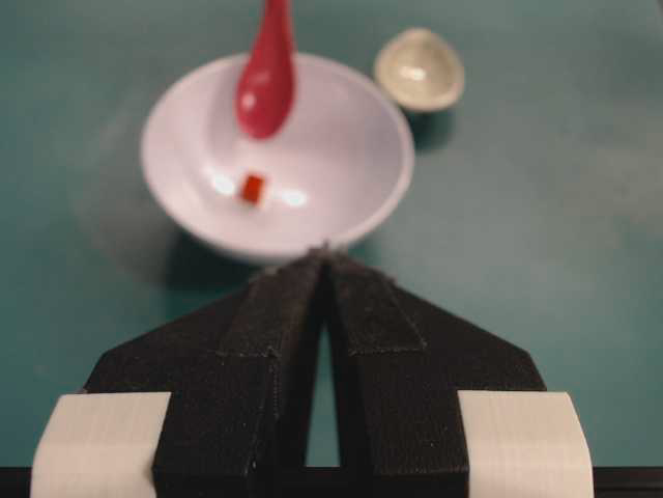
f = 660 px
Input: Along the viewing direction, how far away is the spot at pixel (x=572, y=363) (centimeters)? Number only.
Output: 30.0
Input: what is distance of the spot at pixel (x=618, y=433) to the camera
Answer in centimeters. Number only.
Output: 28.1
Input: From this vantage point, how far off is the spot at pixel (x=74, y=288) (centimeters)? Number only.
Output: 30.2
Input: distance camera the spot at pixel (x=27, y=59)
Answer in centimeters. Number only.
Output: 39.5
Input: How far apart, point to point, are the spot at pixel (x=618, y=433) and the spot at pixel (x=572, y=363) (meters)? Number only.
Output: 0.035
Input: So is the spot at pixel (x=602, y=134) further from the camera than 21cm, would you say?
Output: yes
